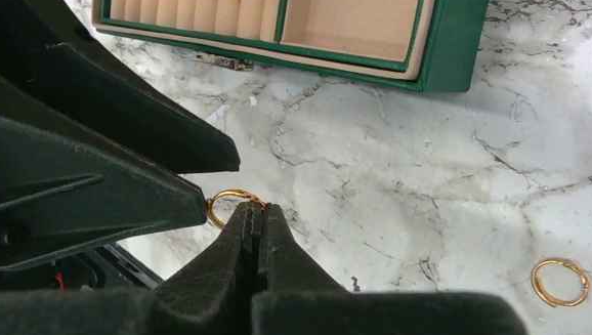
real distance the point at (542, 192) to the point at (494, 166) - 2.3 centimeters
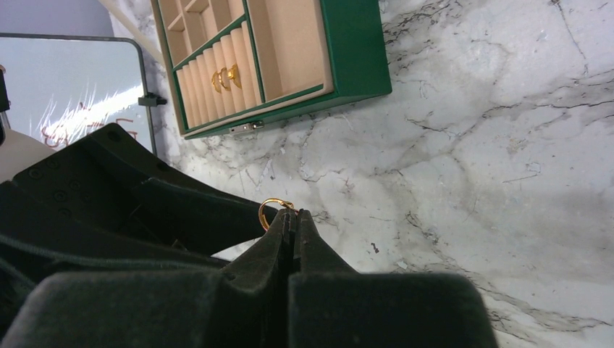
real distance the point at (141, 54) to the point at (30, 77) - 16.4 centimeters
